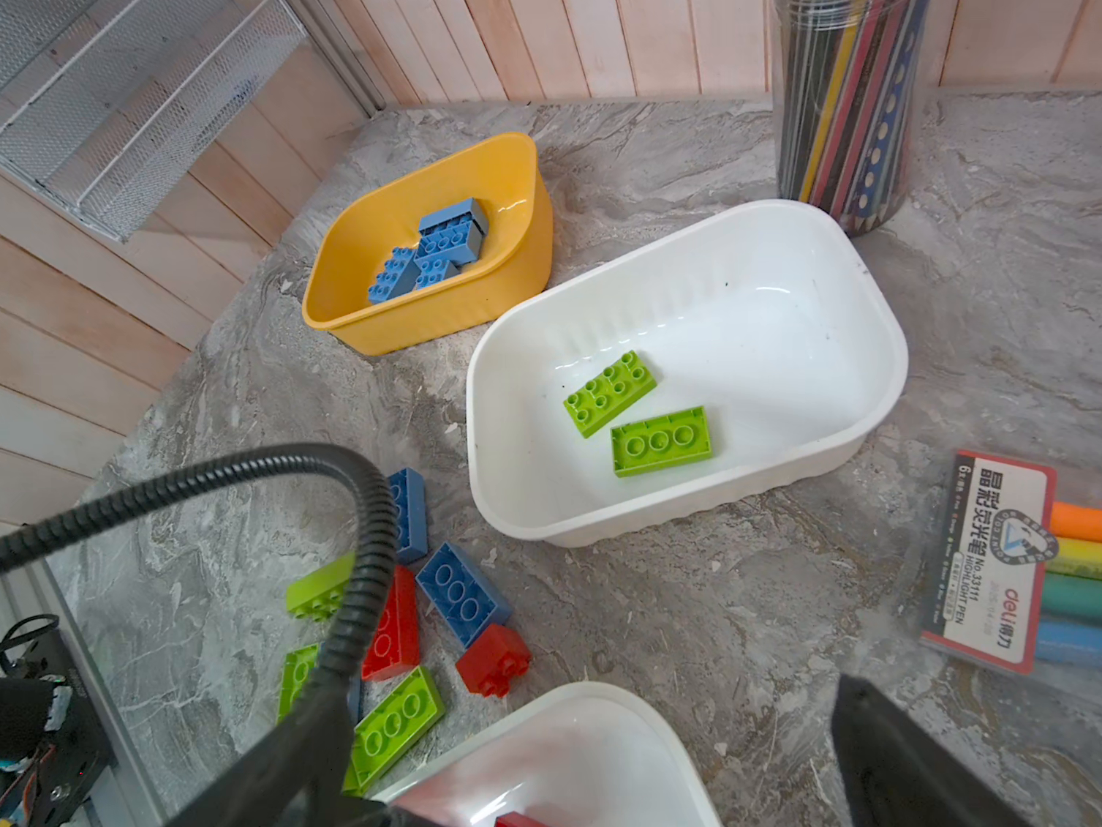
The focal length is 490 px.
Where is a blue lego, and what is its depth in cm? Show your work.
Position in the image: (469, 601)
Endpoints: (438, 609), (482, 576)
Size in the image = sqrt((482 - 438)^2 + (609 - 576)^2) = 55 px
True size ≈ 3.6 cm
Depth = focal length * true size / size in the image = 490 * 3.6 / 55 = 32.1 cm
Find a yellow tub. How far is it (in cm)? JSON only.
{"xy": [493, 172], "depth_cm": 48.0}
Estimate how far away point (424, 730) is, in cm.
30.4
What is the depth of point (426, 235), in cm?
49.9
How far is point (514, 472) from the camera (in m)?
0.33
